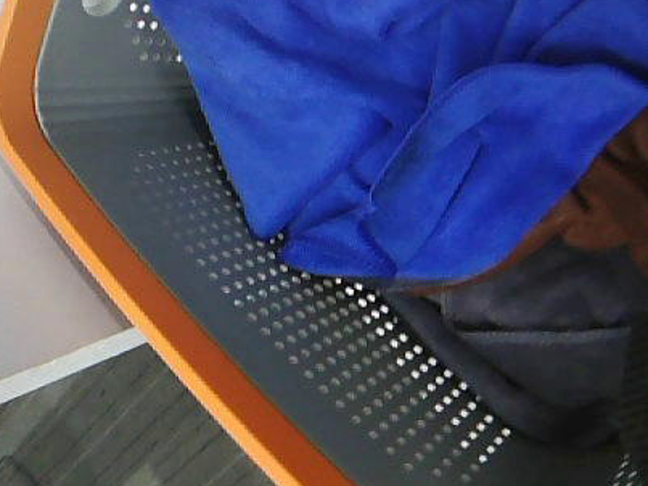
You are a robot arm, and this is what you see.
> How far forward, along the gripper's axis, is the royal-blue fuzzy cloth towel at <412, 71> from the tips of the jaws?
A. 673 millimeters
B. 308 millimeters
B
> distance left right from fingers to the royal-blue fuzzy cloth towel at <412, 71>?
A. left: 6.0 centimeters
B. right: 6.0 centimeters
B
